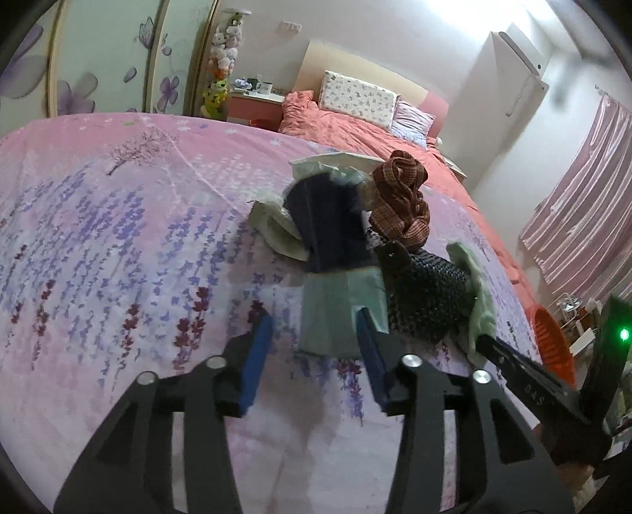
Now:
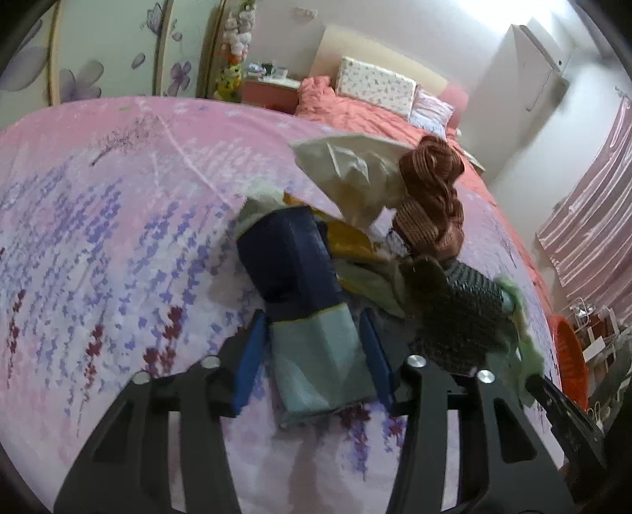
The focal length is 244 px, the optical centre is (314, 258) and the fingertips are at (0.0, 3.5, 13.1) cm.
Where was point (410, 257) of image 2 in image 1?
[383, 244]
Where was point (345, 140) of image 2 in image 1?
[331, 157]
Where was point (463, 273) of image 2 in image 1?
[428, 258]
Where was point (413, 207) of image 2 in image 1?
[384, 207]
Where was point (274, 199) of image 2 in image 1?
[277, 204]
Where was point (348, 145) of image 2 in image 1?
[333, 162]
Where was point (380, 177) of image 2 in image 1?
[358, 186]
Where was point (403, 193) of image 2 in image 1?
[377, 197]
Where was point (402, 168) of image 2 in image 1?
[375, 177]
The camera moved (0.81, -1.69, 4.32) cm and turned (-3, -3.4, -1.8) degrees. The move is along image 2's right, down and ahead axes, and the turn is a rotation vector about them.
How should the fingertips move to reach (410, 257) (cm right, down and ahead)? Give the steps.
In image 1: (383, 244)
Lens distortion: small
Without the rotation = (383, 244) rotated by (3, 3.4, 1.8) degrees = (400, 233)
Shift in y = 233 - 257 = -24 px
Pixels from centre = 233 - 258 = -25 px
Depth = (focal length · move down - pixels from centre · move ahead) / shift = (244 · (-1.69) - (-25) · 4.32) / (-24) = (-412.36 - (-108)) / (-24) = -304.36 / (-24) = 12.7 cm
Right of the camera ≈ 5.3 cm
Down from the camera ≈ 0.0 cm
From the fingertips = (right, down, depth) - fingertips = (5.3, 0.0, 12.7) - (0.0, 3.5, 13.1) = (5.3, -3.5, -0.4) cm
Would closing now pinch that exact spot? no
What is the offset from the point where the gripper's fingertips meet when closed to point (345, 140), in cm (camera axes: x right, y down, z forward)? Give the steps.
In image 1: (331, 157)
Lens distortion: small
Without the rotation = (331, 157) rotated by (3, 3.4, 1.8) degrees = (350, 142)
Shift in x = 350 - 345 = 5 px, too small to triangulate
Depth by eye ≈ 13.7 cm
Right of the camera ≈ 2.0 cm
Down from the camera ≈ -7.2 cm
From the fingertips = (right, down, depth) - fingertips = (2.0, -7.2, 13.7) - (0.0, 3.5, 13.1) = (2.0, -10.7, 0.6) cm
Would closing now pinch that exact spot? no
